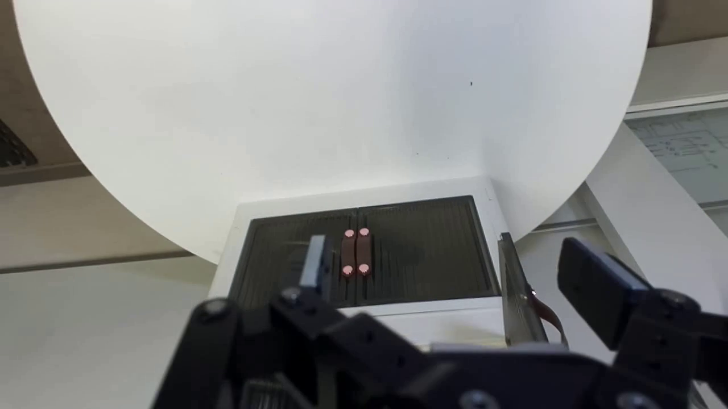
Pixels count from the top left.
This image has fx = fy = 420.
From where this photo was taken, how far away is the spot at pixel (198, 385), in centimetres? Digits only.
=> 8.4
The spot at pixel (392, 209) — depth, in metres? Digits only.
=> 0.723
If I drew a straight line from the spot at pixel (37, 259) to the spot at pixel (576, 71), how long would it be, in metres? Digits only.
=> 1.514
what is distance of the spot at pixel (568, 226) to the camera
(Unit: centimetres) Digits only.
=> 98.9
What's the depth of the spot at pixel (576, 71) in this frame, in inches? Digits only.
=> 24.2
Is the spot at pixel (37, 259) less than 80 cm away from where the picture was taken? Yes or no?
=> No
